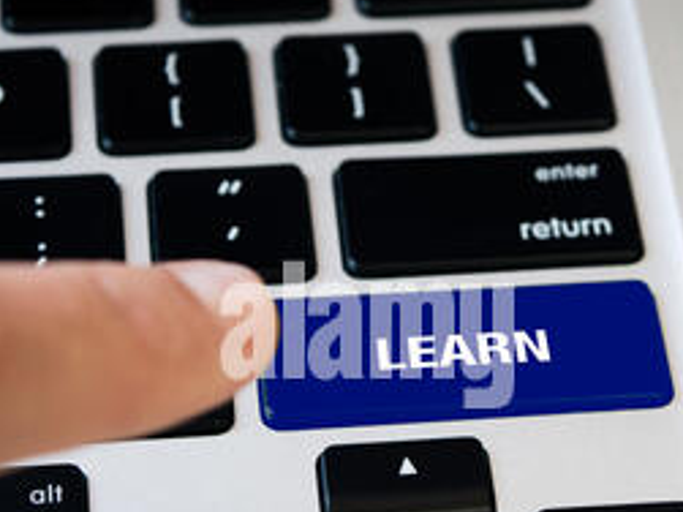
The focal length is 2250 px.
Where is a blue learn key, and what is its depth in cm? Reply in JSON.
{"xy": [463, 358], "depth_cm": 21.9}
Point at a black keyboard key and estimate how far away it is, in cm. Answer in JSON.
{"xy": [488, 213], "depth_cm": 22.8}
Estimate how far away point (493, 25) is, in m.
0.240
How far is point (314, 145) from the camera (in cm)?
22.9
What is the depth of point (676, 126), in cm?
23.5
